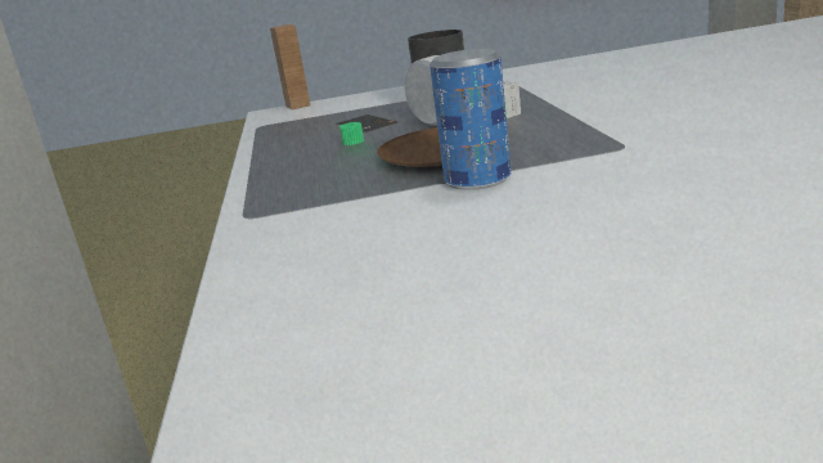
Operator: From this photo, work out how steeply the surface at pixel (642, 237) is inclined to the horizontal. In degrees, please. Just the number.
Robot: 0
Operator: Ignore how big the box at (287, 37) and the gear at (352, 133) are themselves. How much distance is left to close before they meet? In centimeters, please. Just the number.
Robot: 26.9
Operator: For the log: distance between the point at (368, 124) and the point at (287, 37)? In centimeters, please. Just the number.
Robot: 24.3
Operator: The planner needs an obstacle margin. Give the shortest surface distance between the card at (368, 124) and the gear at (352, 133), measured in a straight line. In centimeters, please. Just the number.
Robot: 3.1
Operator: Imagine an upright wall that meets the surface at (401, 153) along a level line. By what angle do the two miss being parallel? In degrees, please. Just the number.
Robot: 88
